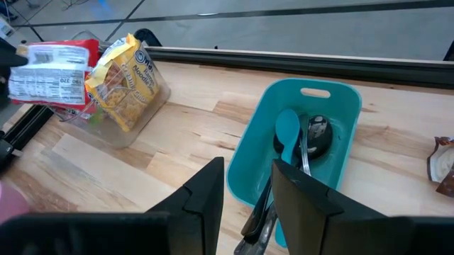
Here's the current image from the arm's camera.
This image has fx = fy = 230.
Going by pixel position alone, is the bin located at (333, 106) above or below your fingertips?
above

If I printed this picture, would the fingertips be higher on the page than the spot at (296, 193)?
yes

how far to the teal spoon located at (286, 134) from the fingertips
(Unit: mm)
roughly 182 millimetres

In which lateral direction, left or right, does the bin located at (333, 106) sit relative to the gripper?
right

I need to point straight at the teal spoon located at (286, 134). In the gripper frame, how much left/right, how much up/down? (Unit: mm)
61 millimetres right and 49 millimetres down

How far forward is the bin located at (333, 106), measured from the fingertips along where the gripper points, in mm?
roughly 168 millimetres

